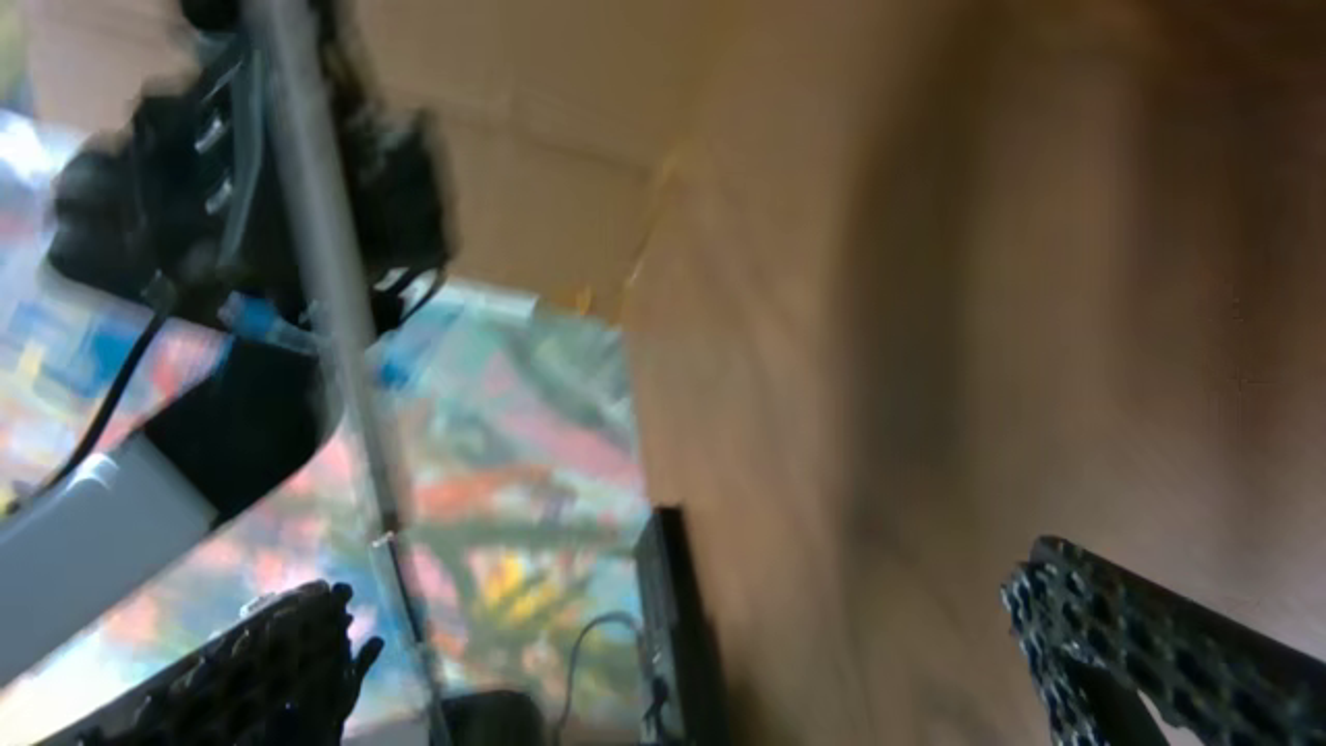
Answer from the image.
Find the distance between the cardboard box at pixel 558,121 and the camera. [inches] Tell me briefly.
Depth: 27.3 inches.
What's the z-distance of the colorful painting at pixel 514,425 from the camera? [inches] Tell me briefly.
The depth is 37.9 inches.
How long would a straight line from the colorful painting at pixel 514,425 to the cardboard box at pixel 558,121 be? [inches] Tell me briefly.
Roughly 17.4 inches.
